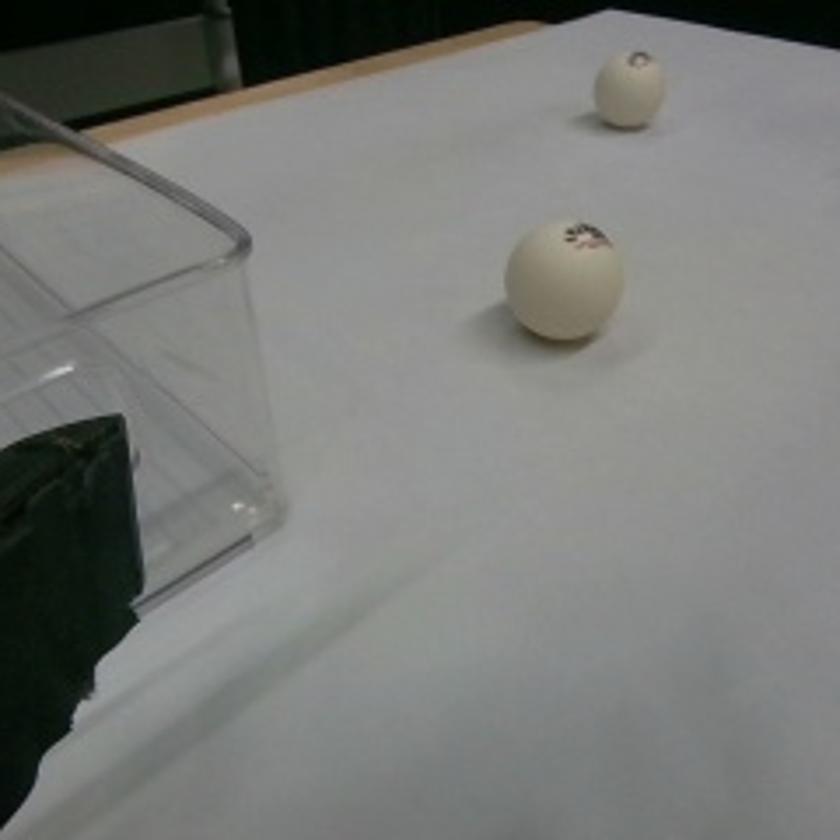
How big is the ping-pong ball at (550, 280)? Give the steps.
Actual size ≈ 3.8 cm
Edges: (505, 280), (621, 280)
Size in the image = 621 − 505 = 116 px
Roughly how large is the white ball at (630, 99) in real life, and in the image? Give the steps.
Actual size ≈ 3.8 cm
Edges: (630, 54), (630, 127)
Size in the image = 127 − 54 = 73 px
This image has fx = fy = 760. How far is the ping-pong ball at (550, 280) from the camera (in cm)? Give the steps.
Distance = focal length × actual size ÷ size in the image = 760 × 3.8 ÷ 116 = 24.9 cm
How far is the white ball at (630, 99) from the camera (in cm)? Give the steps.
Distance = focal length × actual size ÷ size in the image = 760 × 3.8 ÷ 73 = 39.6 cm
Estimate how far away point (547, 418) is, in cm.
23.6
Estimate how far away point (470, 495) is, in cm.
21.1
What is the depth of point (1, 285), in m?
0.301
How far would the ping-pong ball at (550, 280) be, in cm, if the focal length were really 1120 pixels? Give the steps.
Distance = focal length × actual size ÷ size in the image = 1120 × 3.8 ÷ 116 = 36.7 cm
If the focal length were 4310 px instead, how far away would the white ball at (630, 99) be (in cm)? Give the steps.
Distance = focal length × actual size ÷ size in the image = 4310 × 3.8 ÷ 73 = 224.4 cm
